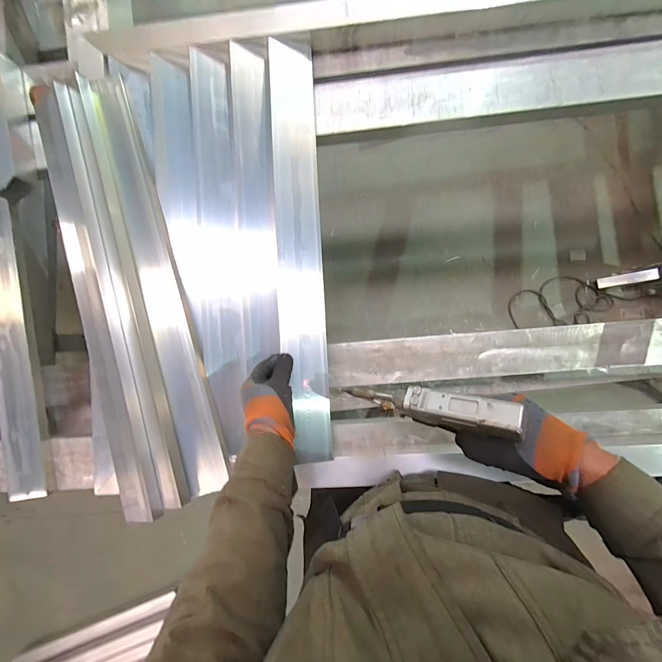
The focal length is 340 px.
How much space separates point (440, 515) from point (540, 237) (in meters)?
1.380

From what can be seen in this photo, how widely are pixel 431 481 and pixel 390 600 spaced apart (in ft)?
0.850

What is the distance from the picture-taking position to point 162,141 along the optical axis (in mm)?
621

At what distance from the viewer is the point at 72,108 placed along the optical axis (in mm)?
583

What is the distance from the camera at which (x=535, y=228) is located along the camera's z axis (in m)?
1.360

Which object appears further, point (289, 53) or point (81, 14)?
point (81, 14)

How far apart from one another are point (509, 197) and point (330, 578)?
149.7cm

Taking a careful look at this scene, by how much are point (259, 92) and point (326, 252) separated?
747 mm

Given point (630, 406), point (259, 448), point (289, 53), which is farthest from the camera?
point (630, 406)

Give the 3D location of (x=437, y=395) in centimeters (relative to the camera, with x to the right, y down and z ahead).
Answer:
(13.0, 7.9, 40.9)

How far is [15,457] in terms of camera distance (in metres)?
0.624

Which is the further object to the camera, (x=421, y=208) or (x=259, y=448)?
(x=421, y=208)

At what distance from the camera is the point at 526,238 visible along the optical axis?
4.459 feet

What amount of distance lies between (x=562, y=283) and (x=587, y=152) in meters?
0.559

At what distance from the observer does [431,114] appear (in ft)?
2.060

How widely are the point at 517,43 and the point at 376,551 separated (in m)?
0.856

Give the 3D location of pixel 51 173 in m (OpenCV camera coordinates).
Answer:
(-0.495, -0.279, 0.596)

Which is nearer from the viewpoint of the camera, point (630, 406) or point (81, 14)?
point (81, 14)

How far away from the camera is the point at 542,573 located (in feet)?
0.769

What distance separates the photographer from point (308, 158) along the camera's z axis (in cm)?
60.3

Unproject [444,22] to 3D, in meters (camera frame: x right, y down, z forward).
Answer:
(0.206, -0.561, 0.611)

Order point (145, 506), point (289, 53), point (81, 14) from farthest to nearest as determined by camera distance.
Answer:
point (81, 14)
point (289, 53)
point (145, 506)

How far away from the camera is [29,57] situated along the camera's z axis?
37.92 inches
